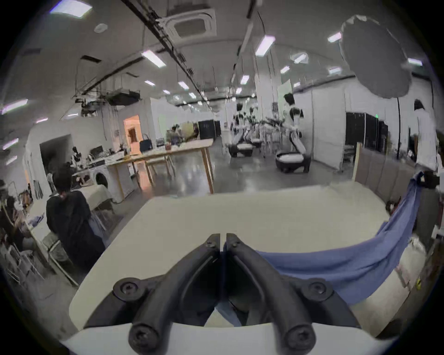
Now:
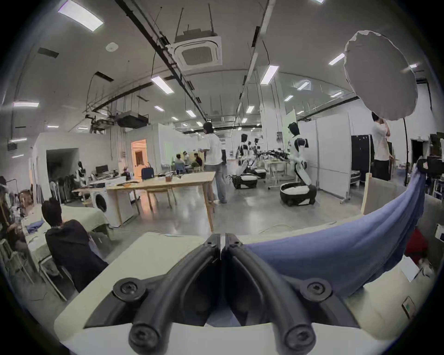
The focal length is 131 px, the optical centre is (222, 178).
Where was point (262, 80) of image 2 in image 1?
[257, 51]
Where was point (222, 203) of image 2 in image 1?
[219, 170]
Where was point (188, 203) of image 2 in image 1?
[186, 173]
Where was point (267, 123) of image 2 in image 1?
[263, 93]
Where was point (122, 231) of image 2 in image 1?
[125, 204]
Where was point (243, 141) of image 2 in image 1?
[238, 110]
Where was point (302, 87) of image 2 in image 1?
[299, 59]
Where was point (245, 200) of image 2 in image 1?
[241, 167]
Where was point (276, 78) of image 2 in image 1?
[272, 49]
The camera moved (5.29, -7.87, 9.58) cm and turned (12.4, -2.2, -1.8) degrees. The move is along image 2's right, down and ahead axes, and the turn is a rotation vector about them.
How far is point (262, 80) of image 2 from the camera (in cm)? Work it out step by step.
Same point in image 1: (257, 51)
Lens distortion: too large to triangulate
Estimated depth ≈ 335.3 cm
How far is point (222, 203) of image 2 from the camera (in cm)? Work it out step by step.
Same point in image 1: (219, 170)
Lens distortion: small
Corrected for the turn = (219, 170) rotated by (-12.4, 2.2, 1.8) degrees = (224, 199)
Parallax in y = 199 - 203 = -4 px, too small to triangulate
Estimated depth ≈ 283.1 cm
